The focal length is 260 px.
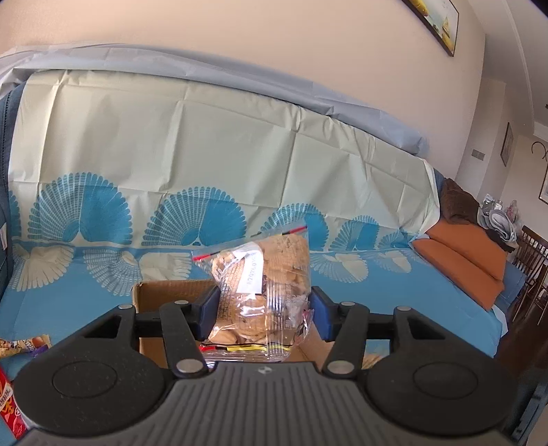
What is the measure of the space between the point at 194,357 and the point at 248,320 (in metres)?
0.071

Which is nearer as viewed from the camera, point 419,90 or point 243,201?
point 243,201

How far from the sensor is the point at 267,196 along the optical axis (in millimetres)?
691

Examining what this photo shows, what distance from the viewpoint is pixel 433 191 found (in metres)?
1.153

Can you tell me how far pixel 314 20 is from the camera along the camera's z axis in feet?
2.274

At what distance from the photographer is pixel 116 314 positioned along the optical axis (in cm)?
7.8

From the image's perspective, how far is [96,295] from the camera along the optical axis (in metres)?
0.401

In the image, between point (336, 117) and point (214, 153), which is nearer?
point (214, 153)

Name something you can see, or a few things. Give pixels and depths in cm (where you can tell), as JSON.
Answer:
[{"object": "box", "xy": [160, 290], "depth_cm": 33.8}, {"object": "red packet", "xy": [7, 403]}, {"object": "yellow wrapper", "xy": [22, 344]}, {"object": "cookie bag", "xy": [264, 292], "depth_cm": 13.6}]

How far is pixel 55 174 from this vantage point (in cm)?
39.2

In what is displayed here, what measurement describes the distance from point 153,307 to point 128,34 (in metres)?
0.681

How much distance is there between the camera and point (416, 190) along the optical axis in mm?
1092

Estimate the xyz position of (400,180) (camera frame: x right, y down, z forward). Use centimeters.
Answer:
(54.4, -18.6, 100.1)

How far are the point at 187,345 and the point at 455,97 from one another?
1.961 meters

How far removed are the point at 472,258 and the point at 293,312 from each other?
4.180 ft

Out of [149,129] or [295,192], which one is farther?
[295,192]

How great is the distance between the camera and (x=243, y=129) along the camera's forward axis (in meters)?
0.608

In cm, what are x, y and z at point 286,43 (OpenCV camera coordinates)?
(4.5, -58.6, 69.2)
